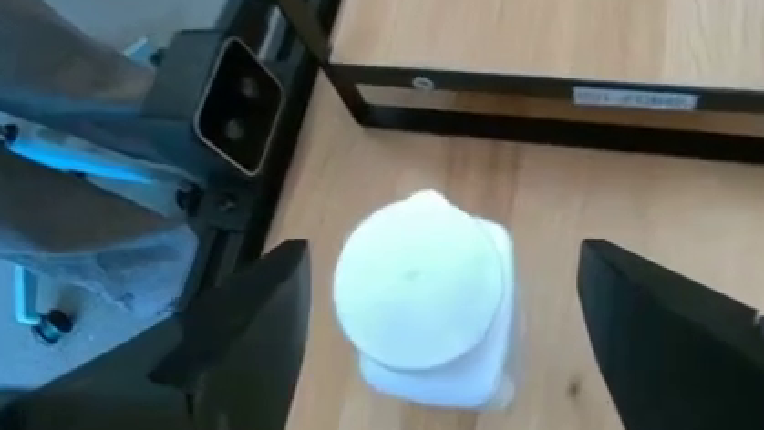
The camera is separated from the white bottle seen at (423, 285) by thirteen centimetres.
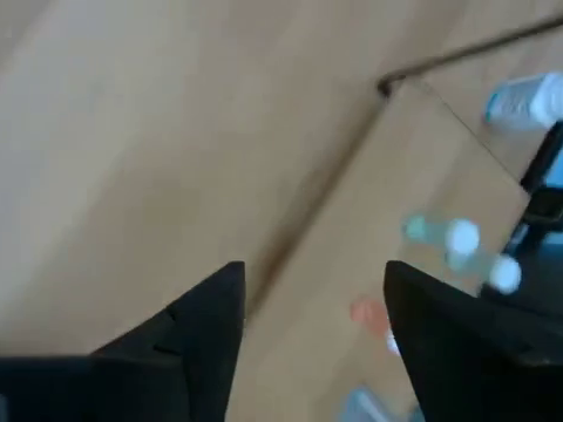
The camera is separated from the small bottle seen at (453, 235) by twenty-nine centimetres.
